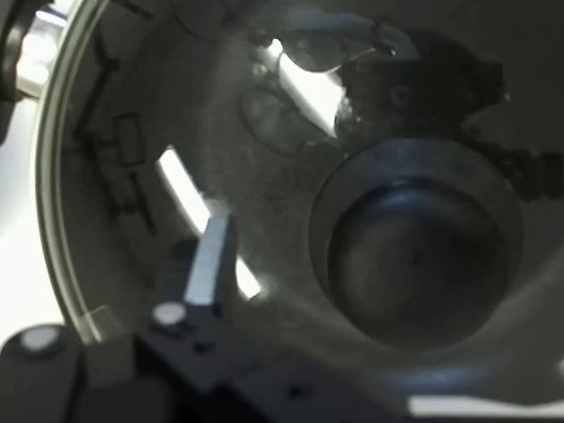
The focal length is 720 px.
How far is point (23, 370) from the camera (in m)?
0.101
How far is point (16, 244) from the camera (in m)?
0.357
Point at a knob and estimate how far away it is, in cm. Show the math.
Location: (419, 263)
Endpoints: (310, 243), (522, 243)
Size in the image = 522 - 310 = 212 px
Physical size: about 5.5 cm
Distance from the camera = focal length * physical size / size in the image = 720 * 5.5 / 212 = 18.7 cm
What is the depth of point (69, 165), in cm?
24.5
